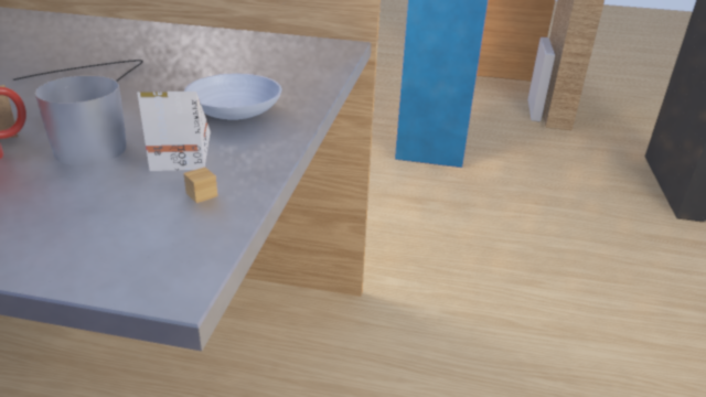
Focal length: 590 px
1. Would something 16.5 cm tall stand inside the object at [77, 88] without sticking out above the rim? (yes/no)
No
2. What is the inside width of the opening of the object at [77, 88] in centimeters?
8.9 cm
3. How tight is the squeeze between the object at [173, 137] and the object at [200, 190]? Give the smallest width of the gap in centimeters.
4.3 cm
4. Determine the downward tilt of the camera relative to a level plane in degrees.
31 degrees
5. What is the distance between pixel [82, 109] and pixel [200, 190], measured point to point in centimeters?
17.0 cm
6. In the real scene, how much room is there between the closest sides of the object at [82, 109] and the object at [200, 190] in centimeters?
12.8 cm
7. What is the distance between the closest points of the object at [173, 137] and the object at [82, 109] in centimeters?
3.5 cm
